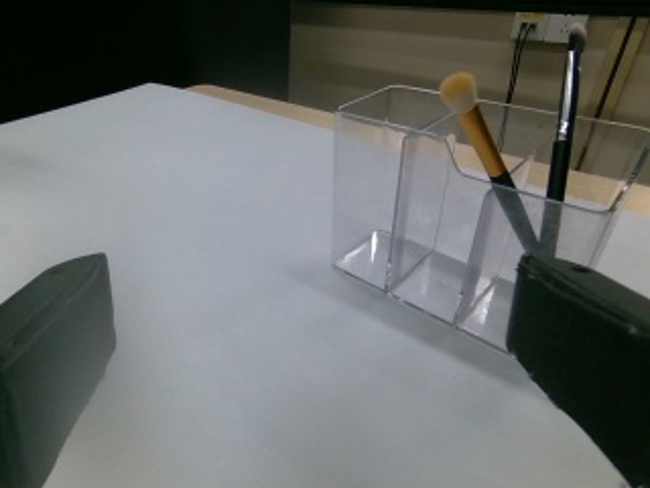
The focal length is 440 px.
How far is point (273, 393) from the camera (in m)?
0.202
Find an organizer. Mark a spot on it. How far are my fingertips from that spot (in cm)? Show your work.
Where the fingertips would meet: pixel (306, 269), depth ≈ 11.2 cm
Organizer: pixel (429, 222), depth ≈ 21.1 cm
Ahead = object depth − fingertip depth = 21.1 − 11.2 = 9.9 cm
Right of the fingertips ≈ 6.7 cm
Down from the fingertips ≈ -1.6 cm
Distance = √(ahead² + right² + down²) = √(9.9² + 6.7² + (-1.6)²) = 12.1 cm
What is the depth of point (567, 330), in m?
0.075
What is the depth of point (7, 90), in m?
0.838
